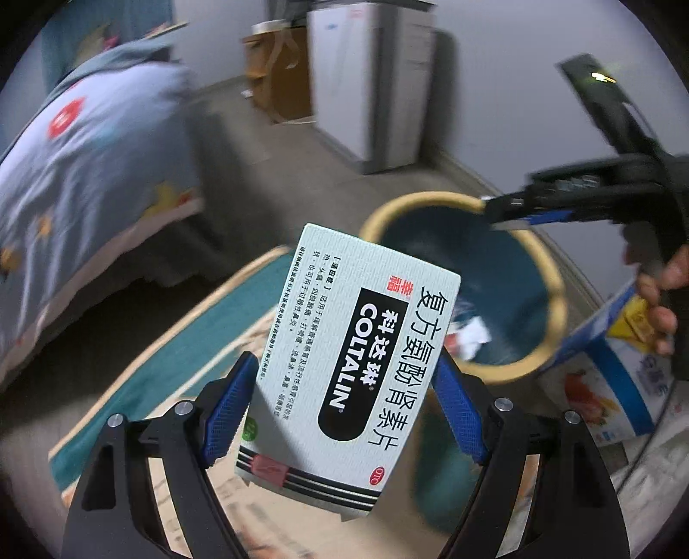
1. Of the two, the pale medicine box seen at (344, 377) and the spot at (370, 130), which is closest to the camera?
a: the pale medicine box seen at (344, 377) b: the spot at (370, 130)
a
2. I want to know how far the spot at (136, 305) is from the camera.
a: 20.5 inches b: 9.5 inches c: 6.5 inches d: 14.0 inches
a
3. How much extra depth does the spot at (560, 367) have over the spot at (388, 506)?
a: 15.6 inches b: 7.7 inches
b
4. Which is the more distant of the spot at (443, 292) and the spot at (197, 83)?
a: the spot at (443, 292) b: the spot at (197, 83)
b
